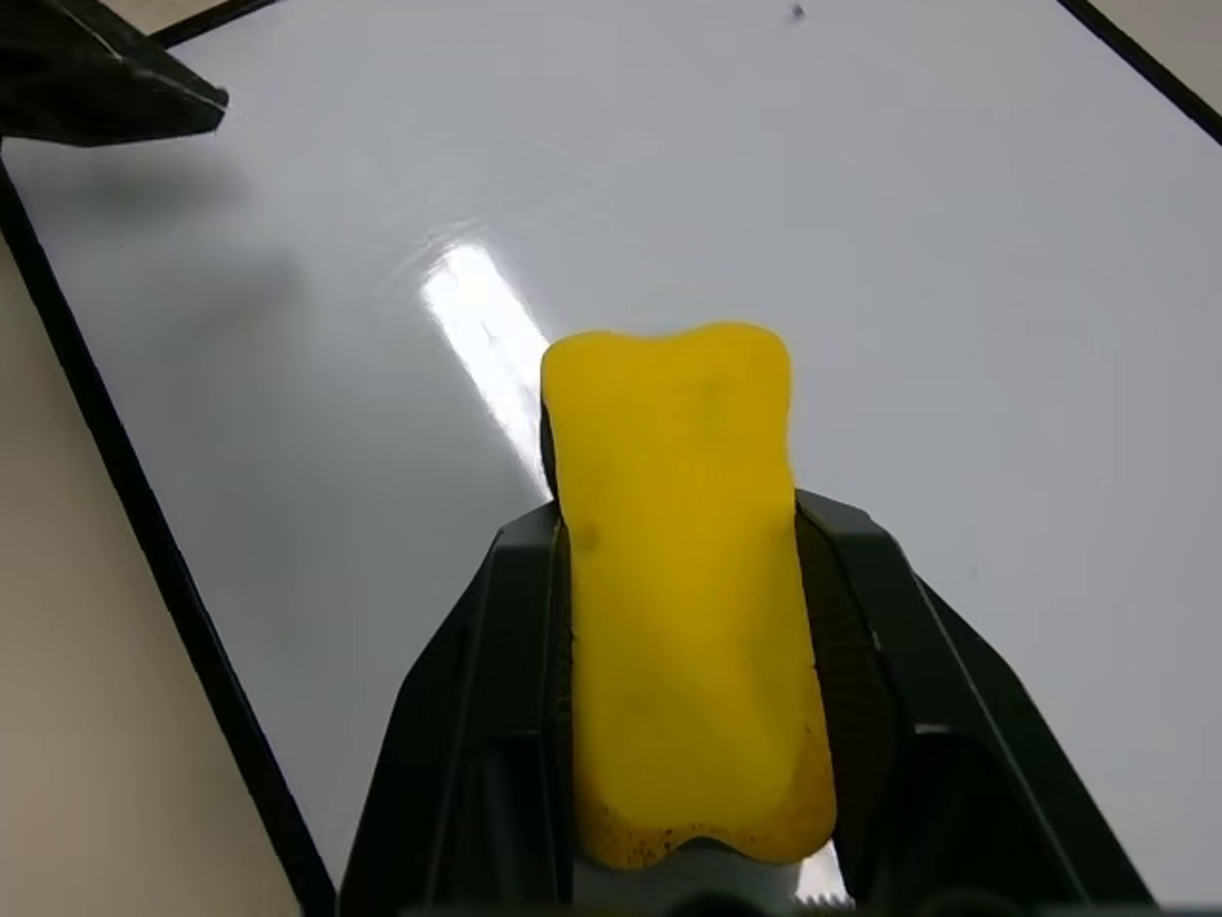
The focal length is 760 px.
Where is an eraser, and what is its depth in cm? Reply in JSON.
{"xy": [676, 535], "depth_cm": 8.7}
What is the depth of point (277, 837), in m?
0.11
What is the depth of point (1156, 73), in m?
0.17
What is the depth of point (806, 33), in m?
0.17
